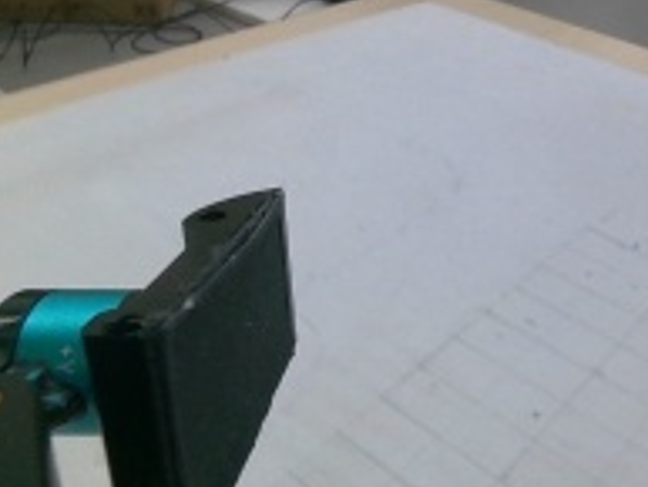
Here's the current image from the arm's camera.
A string stretched from the surface at x=132, y=461 to the surface at x=68, y=152 would measure thirty-three centimetres.
A string stretched from the surface at x=374, y=270 to the surface at x=552, y=297 would measure seven centimetres.
A string stretched from the surface at x=31, y=260 to the surface at x=75, y=122 would measure twelve centimetres.
The distance between the lens and the surface at x=552, y=297 is twenty-eight centimetres.
The estimated depth of the surface at x=68, y=152 from the camera is thirty-eight centimetres.
